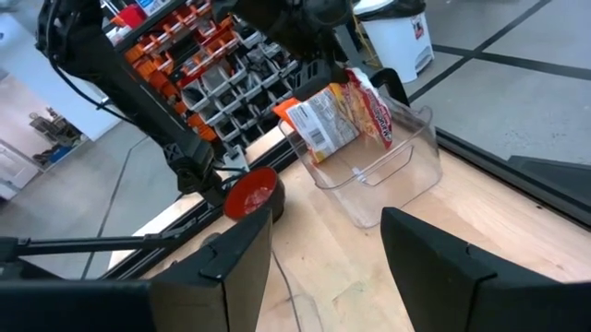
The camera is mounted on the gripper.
The distance separating the snack bag at 337,110 and the red bowl at 249,193 is roughly 0.22 metres.
Relative to the camera, the snack bag at 337,110 sits at a depth of 0.51 metres.
How much farther the red bowl at 249,193 is than the spot at 236,278 from the camera: 0.48 metres.
The depth of the spot at 570,255 is 0.28 metres.
The spot at 73,223 lies at roughly 3.48 metres from the camera.
